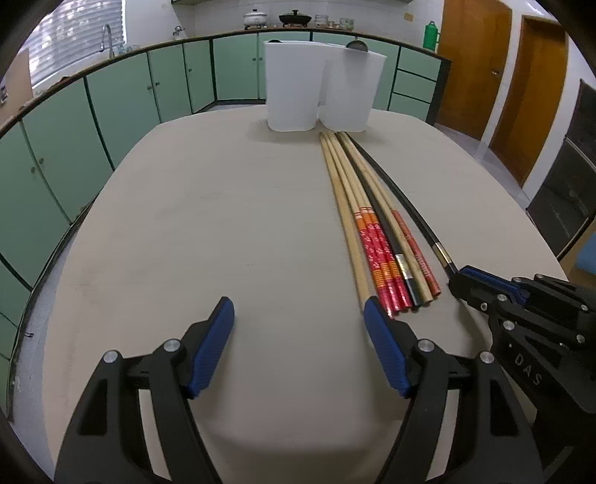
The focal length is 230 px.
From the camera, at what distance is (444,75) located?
1.218 m

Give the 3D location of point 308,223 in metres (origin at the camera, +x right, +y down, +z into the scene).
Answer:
(0.007, -0.015, 0.167)

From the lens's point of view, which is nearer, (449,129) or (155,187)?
(155,187)

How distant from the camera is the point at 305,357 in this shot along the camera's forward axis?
108mm

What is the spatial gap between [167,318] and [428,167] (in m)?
0.301

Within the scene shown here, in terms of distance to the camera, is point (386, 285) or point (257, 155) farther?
point (257, 155)

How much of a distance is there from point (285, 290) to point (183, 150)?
225 mm

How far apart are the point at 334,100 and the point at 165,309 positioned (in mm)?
286

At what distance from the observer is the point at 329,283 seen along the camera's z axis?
13.7 centimetres

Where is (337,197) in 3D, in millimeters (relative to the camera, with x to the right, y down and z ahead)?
(32, -38, 184)

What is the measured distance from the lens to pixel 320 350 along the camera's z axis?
110 mm

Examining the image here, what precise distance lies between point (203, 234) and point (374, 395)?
151 mm

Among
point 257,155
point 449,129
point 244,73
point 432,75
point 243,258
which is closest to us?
point 243,258

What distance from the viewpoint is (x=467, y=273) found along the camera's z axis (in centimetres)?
12.7

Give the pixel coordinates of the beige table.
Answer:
[224, 223]

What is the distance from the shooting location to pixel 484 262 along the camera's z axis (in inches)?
5.85

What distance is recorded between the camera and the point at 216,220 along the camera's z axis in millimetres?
166

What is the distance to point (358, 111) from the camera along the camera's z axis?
258mm
